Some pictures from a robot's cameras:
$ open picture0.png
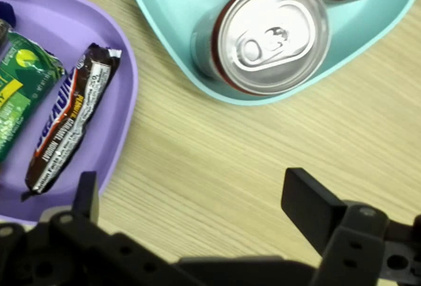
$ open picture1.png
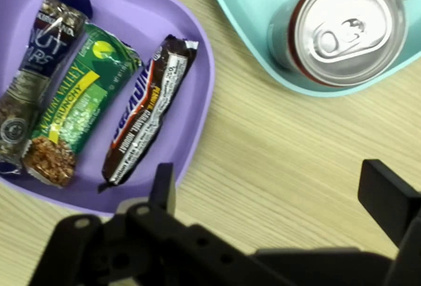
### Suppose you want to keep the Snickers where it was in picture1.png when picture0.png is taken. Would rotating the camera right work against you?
Yes.

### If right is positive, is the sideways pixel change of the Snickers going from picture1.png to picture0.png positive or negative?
Negative.

